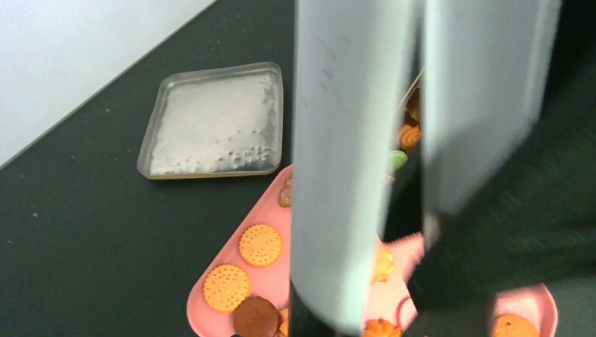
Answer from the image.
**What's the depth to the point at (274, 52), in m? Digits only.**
0.523

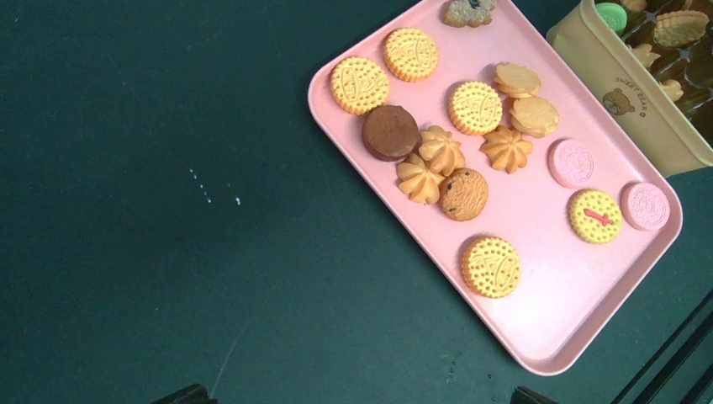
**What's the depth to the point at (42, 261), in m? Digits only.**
0.244

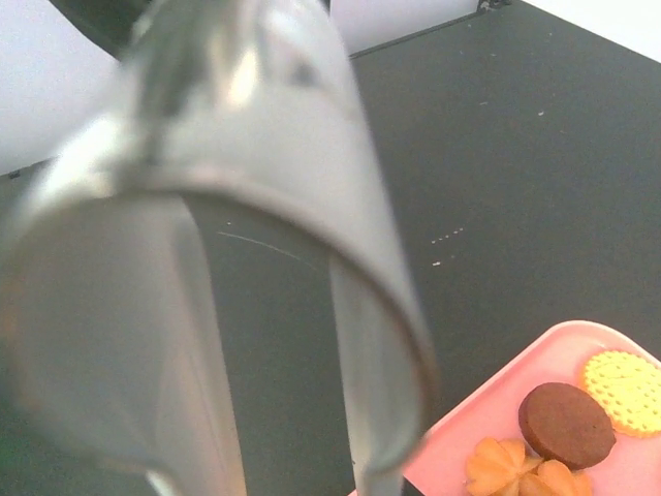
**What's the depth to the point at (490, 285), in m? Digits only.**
0.321

